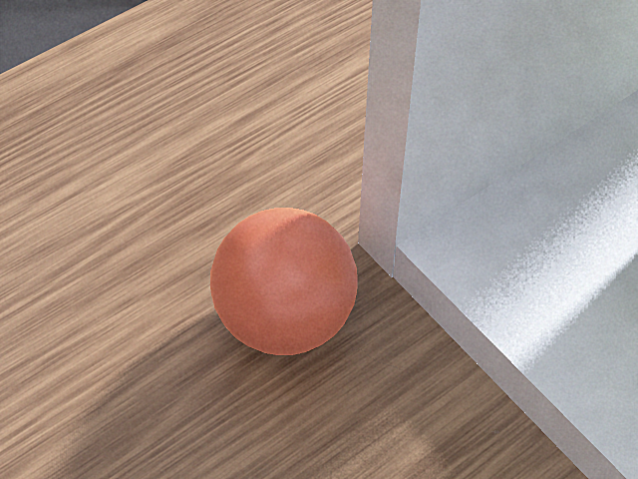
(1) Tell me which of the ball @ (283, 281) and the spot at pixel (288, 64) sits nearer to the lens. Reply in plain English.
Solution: The closer one is the ball @ (283, 281).
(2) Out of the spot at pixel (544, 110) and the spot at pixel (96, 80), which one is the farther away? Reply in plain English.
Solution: The farther one is the spot at pixel (96, 80).
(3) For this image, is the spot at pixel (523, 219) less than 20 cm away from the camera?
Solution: no
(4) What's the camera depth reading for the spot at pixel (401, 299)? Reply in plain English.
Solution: The spot at pixel (401, 299) sits about 33.1 cm away.
